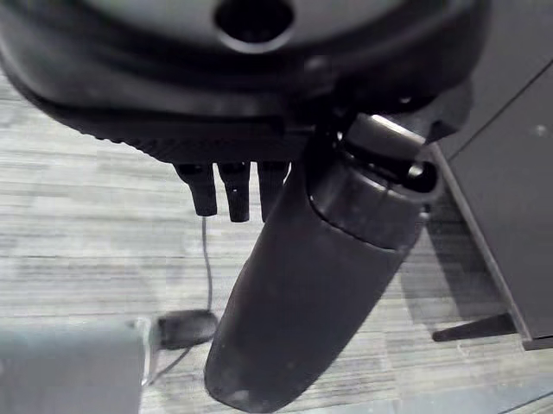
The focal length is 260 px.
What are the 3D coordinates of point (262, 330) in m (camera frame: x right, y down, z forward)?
(-0.009, 0.037, 0.087)

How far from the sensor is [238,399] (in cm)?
11.1

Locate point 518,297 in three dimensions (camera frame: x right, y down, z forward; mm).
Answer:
(386, 134, 442)

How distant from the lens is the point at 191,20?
0.040 meters

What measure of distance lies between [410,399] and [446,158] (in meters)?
0.579

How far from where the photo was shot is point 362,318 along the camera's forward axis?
0.252 feet

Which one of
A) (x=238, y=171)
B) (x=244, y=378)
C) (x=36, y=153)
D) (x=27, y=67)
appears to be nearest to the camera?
(x=27, y=67)

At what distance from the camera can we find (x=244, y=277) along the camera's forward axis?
0.090 metres

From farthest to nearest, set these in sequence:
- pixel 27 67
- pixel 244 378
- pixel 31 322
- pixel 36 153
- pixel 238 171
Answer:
pixel 36 153 → pixel 31 322 → pixel 238 171 → pixel 244 378 → pixel 27 67

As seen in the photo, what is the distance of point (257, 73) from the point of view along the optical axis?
0.160 ft

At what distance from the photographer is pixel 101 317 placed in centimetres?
54.7

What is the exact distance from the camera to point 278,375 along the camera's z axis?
9.6 centimetres

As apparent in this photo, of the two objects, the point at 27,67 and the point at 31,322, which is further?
the point at 31,322

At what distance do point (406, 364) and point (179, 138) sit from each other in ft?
2.575

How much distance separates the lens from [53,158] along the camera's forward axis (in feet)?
2.254

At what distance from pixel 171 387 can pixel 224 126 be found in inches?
25.14

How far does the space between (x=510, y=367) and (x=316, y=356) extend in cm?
96.2

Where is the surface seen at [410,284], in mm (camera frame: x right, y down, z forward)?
(361, 196, 784)

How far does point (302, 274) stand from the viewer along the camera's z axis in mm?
72

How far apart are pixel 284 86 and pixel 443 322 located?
0.885 metres

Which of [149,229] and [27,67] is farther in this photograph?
[149,229]

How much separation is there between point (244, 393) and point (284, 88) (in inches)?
4.48

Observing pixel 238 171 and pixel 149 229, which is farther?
pixel 149 229
